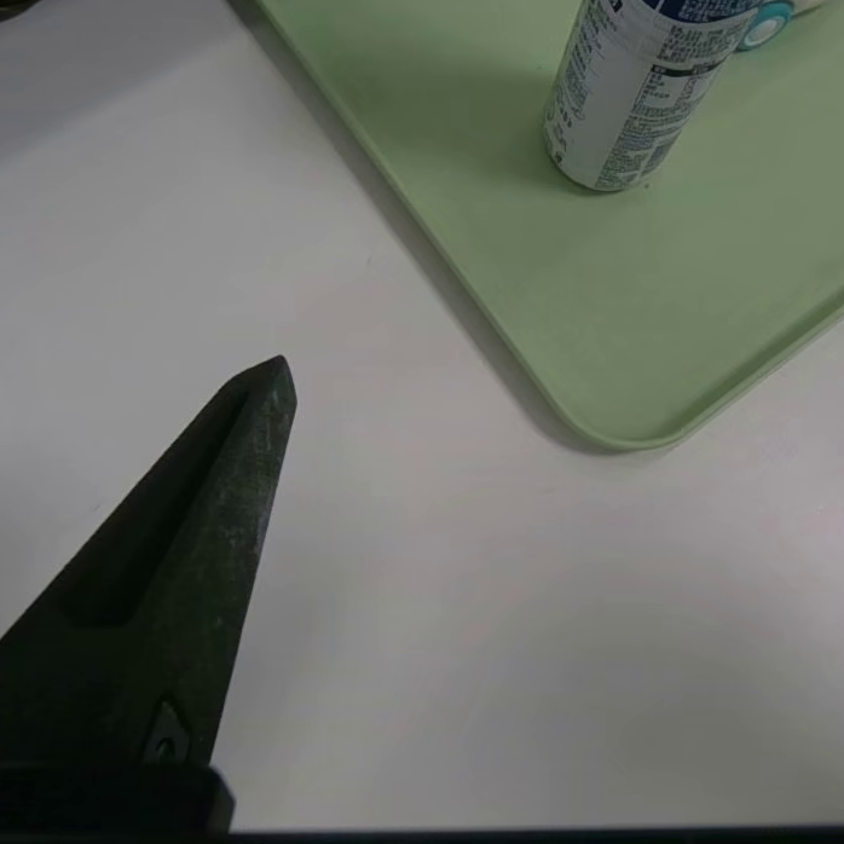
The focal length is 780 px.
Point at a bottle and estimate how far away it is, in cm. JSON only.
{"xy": [664, 23], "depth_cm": 21.1}
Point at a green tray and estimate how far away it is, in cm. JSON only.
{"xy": [658, 285], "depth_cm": 30.2}
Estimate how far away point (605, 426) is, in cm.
28.6
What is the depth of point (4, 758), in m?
0.063
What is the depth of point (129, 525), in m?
0.085
